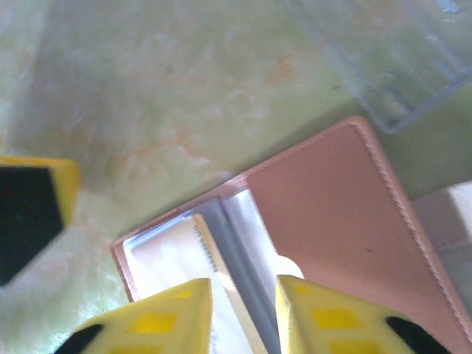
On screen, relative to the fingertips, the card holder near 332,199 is higher.
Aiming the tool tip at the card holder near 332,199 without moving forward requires 40 mm right and 9 mm up.
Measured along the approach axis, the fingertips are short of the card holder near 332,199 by 44 mm.
